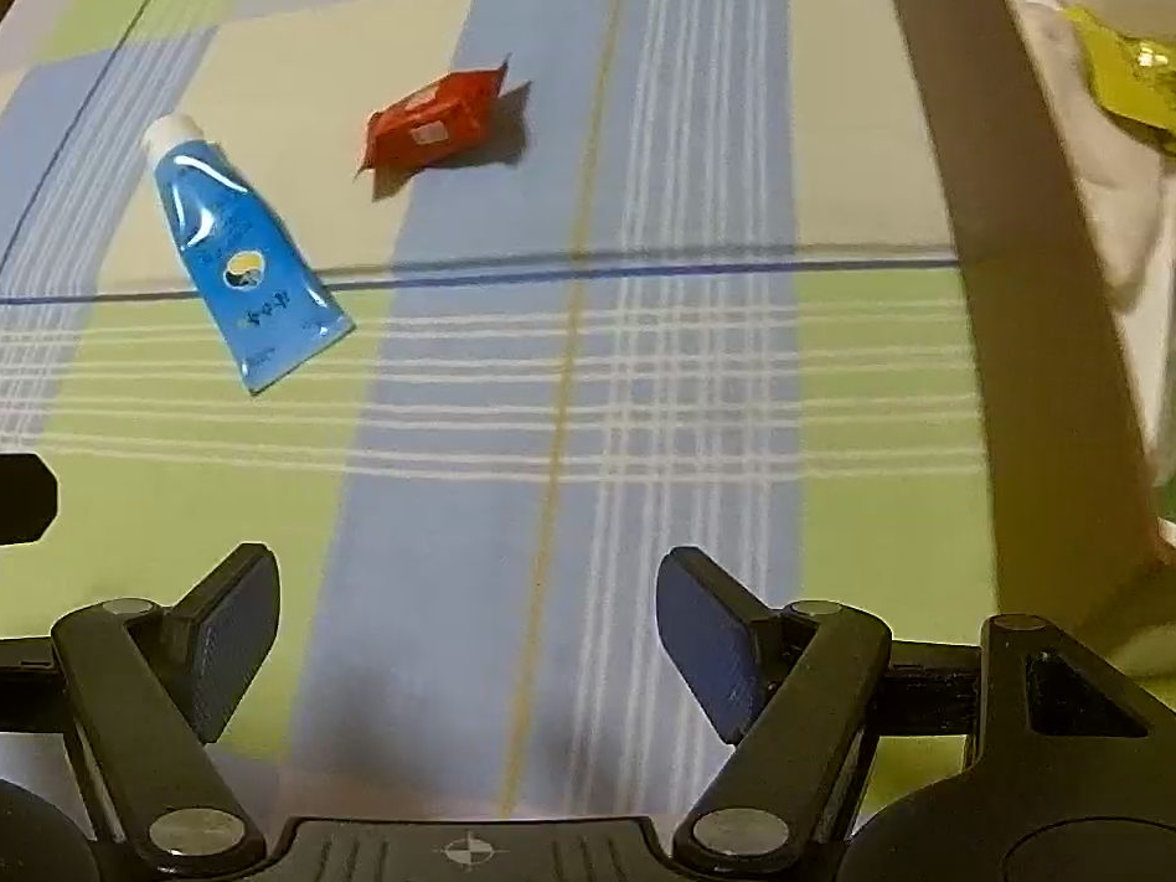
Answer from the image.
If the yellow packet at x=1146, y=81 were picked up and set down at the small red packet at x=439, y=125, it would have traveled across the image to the left.
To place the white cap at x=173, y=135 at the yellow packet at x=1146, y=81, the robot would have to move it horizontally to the right in the image.
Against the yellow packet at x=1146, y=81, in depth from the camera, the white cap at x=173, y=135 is farther.
